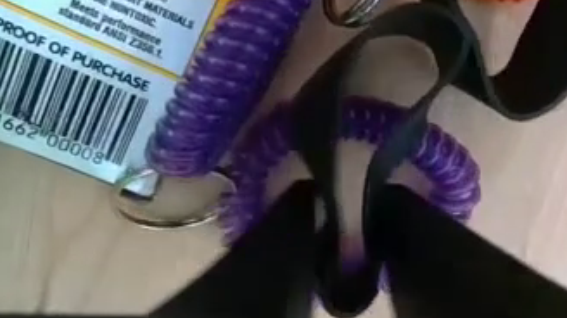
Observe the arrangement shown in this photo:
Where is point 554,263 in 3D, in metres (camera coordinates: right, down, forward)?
(0.071, 0.027, 0.147)

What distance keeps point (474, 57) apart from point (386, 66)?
0.065 ft

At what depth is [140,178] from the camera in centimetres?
10.3

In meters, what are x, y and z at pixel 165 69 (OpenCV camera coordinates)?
(-0.020, -0.015, 0.094)

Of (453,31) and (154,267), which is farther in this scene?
(154,267)

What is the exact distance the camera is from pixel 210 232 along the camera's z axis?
0.127 meters

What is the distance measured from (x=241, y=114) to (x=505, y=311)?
2.10 inches

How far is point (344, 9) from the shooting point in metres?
0.114

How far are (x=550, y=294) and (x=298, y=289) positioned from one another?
0.029 m

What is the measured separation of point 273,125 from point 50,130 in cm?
4.0

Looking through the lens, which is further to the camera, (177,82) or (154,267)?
(154,267)

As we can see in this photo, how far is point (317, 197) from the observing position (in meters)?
0.101

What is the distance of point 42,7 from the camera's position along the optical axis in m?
0.087

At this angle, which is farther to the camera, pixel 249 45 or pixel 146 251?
pixel 146 251

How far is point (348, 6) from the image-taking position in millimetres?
114

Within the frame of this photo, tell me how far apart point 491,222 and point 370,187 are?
5.5 cm

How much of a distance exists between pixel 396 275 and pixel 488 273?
2.4 cm

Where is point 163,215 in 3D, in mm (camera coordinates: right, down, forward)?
(-26, 12, 123)

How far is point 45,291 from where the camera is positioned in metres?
0.126

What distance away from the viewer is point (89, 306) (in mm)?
128

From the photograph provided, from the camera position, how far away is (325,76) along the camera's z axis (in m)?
0.104
